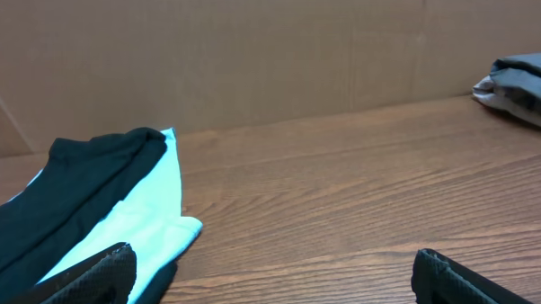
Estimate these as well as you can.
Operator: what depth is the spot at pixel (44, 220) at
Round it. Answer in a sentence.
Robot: The spot at pixel (44, 220) appears at a camera distance of 14 inches.
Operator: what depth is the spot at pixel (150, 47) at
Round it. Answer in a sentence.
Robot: The spot at pixel (150, 47) appears at a camera distance of 21 inches.
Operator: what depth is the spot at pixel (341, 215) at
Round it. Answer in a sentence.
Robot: The spot at pixel (341, 215) appears at a camera distance of 14 inches.
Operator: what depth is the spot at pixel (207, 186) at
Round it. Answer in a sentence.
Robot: The spot at pixel (207, 186) appears at a camera distance of 17 inches.
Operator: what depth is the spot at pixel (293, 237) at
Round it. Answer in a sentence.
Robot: The spot at pixel (293, 237) appears at a camera distance of 13 inches.
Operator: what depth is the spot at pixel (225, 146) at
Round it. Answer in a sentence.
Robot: The spot at pixel (225, 146) appears at a camera distance of 22 inches.
